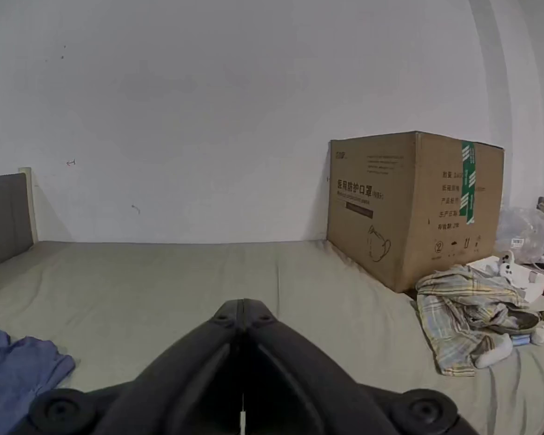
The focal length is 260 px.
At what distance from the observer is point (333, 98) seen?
120.0cm

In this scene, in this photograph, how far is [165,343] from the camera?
1.641 feet

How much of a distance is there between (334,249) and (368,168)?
0.406 meters

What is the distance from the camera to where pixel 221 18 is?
0.988 meters

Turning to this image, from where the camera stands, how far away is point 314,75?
1153 mm

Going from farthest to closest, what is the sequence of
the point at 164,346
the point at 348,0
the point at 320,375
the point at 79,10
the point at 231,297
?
the point at 348,0, the point at 79,10, the point at 231,297, the point at 164,346, the point at 320,375

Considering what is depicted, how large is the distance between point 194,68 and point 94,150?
607 mm

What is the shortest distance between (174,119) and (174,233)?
1.724ft

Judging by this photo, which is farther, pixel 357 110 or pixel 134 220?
pixel 357 110

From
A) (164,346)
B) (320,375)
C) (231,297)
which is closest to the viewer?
(320,375)

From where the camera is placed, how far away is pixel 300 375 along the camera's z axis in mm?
67

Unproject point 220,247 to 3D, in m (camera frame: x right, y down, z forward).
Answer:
(-0.229, 0.133, 1.157)

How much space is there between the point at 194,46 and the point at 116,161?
643 millimetres

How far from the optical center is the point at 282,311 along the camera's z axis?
674mm

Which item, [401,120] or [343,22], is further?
[401,120]

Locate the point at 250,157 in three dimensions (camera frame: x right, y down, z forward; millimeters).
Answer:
(-97, -275, 1181)

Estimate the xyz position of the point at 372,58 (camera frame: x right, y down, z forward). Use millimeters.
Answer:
(562, -831, 1183)

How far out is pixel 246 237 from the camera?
4.127 feet

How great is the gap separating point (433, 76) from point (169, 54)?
1.498 m

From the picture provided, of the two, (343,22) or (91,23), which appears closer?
(91,23)

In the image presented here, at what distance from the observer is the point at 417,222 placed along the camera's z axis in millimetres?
732

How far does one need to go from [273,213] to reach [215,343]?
1186 millimetres

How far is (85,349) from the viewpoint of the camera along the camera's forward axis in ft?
1.379
